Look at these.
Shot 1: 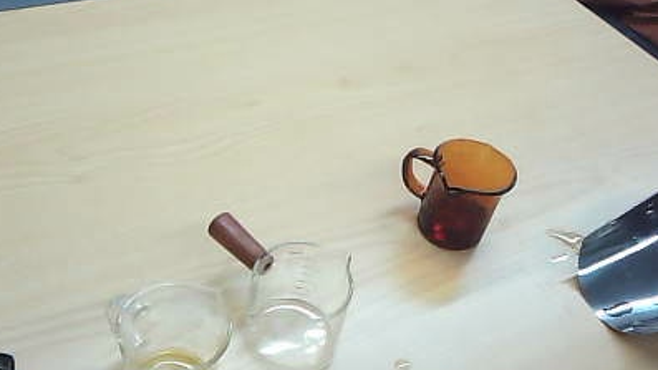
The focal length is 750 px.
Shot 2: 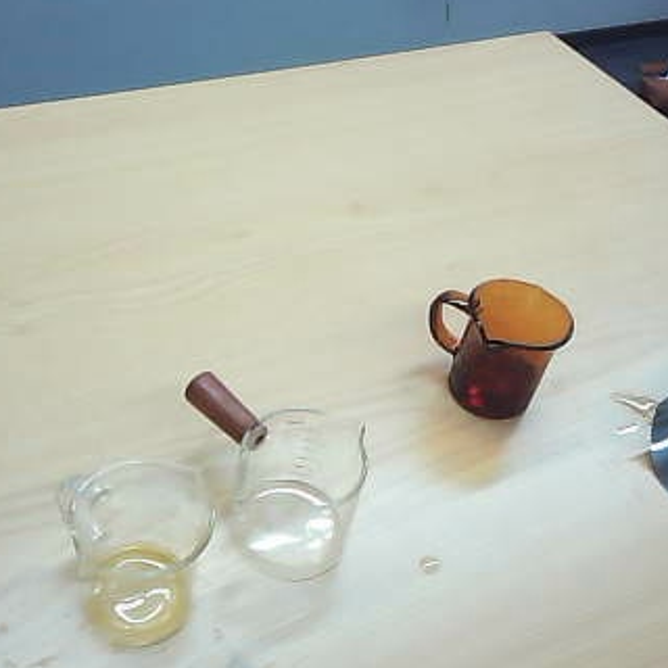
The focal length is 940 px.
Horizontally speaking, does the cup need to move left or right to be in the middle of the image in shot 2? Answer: left
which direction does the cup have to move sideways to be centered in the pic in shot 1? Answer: left
